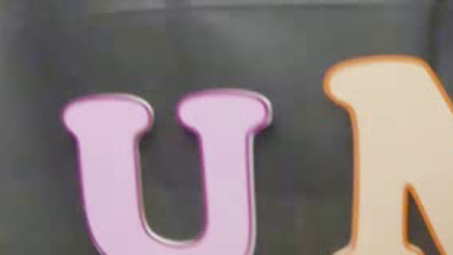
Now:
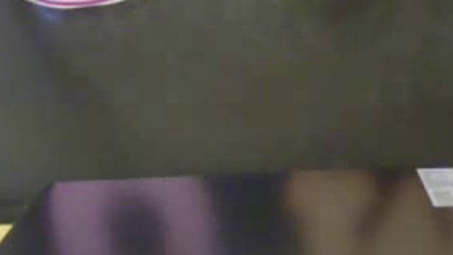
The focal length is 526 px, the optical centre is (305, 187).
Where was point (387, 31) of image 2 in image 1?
out of view
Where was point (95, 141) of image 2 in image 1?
out of view
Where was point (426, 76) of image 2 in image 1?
out of view
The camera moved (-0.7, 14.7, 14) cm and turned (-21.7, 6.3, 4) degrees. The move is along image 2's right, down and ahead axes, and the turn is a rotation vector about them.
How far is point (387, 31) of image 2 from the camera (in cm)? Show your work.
In image 1: out of view, so can't triangulate
Depth by eye ≈ 56.0 cm
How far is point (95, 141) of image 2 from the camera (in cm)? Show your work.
In image 1: out of view, so can't triangulate
Depth by eye ≈ 62.3 cm
